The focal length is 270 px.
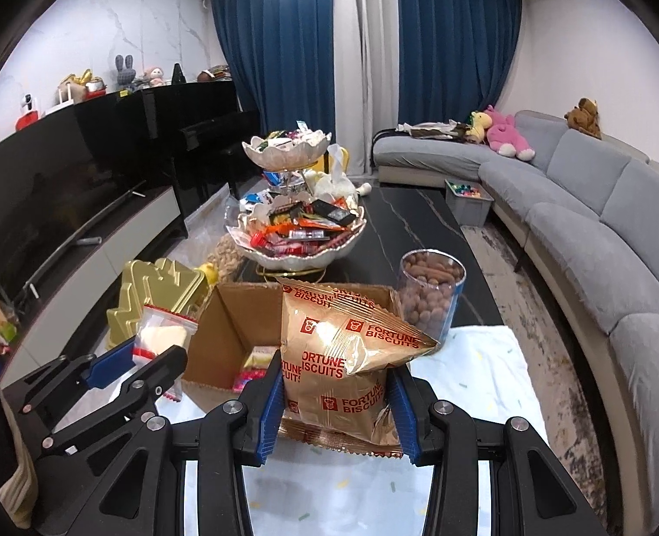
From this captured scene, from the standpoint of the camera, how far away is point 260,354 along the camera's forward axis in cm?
36.9

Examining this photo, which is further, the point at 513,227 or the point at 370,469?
the point at 513,227

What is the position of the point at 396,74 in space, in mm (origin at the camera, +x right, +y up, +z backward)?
(599, 1802, -1947)

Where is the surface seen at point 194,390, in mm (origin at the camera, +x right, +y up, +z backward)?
(-136, -119, -222)

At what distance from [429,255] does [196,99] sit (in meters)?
2.25

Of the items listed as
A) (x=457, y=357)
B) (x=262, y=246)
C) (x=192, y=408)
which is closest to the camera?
(x=192, y=408)

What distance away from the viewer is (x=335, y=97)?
6.785 ft

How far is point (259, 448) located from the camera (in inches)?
2.40

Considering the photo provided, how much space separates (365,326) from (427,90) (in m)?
2.68

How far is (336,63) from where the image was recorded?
1.88 metres

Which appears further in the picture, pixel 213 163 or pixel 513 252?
pixel 213 163

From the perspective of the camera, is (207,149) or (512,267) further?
(207,149)

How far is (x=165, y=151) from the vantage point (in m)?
1.36

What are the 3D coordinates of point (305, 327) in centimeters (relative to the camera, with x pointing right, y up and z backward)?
(-0.9, -2.2, -9.7)

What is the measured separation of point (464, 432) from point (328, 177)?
858mm

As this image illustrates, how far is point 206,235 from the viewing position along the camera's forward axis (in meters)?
0.54

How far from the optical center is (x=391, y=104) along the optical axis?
6.993 ft

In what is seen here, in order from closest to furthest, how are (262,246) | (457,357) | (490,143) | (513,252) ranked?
(457,357) → (262,246) → (513,252) → (490,143)

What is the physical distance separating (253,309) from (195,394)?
146 millimetres

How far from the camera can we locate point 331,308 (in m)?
0.10

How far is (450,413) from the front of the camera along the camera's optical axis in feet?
0.22

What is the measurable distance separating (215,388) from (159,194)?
158.9cm

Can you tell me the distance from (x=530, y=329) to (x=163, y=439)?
47.59 inches
